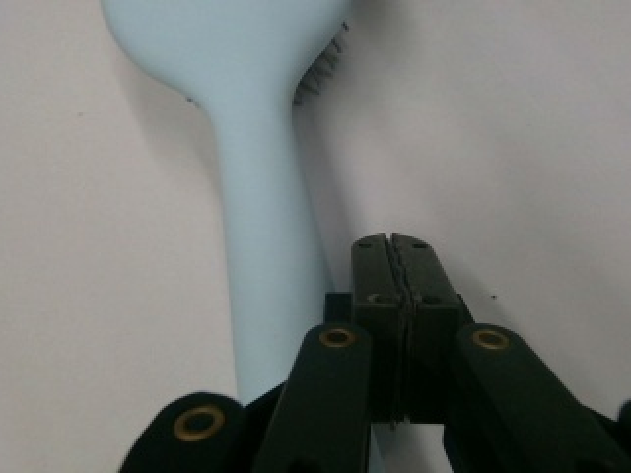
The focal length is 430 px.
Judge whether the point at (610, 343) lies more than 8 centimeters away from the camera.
Yes
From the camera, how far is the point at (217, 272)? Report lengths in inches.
5.1 inches
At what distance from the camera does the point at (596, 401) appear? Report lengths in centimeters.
10.5 centimeters
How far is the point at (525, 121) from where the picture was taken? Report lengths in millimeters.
127 millimeters
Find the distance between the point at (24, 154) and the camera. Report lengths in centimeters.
15.1 centimeters
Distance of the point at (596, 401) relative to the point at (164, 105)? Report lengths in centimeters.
15.7 centimeters
